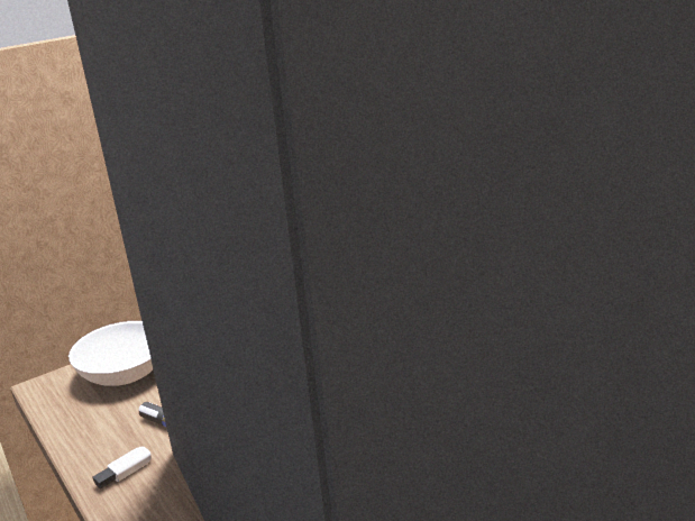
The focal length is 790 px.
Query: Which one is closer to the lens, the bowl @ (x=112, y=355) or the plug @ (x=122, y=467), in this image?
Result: plug
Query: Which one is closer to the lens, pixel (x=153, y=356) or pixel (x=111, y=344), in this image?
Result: pixel (x=153, y=356)
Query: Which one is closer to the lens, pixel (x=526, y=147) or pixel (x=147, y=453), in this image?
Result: pixel (x=526, y=147)
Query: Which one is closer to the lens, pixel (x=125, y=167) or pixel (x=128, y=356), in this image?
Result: pixel (x=125, y=167)
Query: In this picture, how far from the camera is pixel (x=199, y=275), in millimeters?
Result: 447
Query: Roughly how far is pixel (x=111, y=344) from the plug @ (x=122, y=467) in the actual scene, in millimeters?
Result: 247
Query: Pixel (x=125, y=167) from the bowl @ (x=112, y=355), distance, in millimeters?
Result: 470
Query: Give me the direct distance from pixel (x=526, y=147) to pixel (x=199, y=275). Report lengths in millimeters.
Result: 214
